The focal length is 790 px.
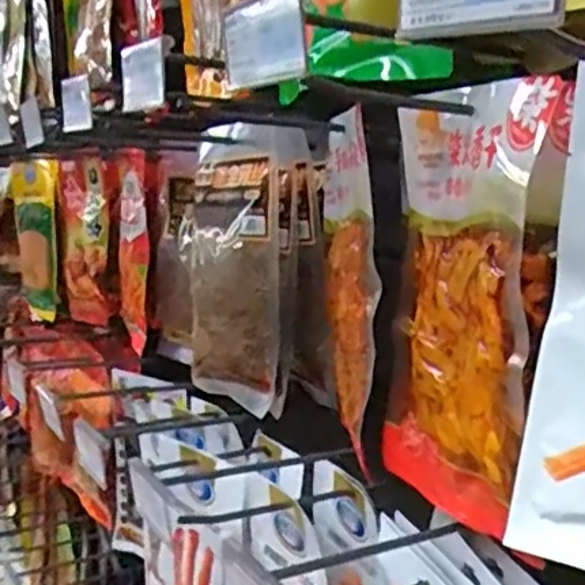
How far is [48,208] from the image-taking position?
1.233 metres

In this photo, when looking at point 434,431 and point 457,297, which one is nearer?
point 457,297

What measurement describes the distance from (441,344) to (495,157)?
12.7 centimetres

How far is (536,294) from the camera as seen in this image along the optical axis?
1.384 feet

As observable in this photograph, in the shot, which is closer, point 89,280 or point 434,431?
point 434,431

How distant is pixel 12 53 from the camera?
151.6 centimetres

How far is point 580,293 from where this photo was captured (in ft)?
1.233

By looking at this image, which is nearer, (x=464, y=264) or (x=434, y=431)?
(x=464, y=264)

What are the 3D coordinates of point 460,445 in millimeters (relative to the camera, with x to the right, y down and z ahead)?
(100, 91, 464)

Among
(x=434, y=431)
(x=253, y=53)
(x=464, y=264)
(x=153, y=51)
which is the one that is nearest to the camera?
(x=253, y=53)

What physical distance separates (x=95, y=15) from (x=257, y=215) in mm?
520

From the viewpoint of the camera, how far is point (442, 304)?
48.3 centimetres

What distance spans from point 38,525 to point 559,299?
129.6 cm

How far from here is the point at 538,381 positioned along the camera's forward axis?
38.6 cm

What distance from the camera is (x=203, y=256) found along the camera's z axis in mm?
772

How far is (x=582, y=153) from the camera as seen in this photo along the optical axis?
1.204 feet

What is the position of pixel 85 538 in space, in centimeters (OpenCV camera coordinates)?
(-33.8, 40.0, 129.3)

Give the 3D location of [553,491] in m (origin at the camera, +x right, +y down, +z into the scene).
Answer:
(0.127, 0.097, 0.379)

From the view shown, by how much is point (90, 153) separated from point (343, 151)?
58.6cm

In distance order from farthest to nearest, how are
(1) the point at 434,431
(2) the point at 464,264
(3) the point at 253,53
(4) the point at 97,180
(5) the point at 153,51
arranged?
1. (4) the point at 97,180
2. (5) the point at 153,51
3. (1) the point at 434,431
4. (2) the point at 464,264
5. (3) the point at 253,53

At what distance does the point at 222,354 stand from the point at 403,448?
23.2 centimetres

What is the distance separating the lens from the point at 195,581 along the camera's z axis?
0.763 m

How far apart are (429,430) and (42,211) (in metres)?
0.891
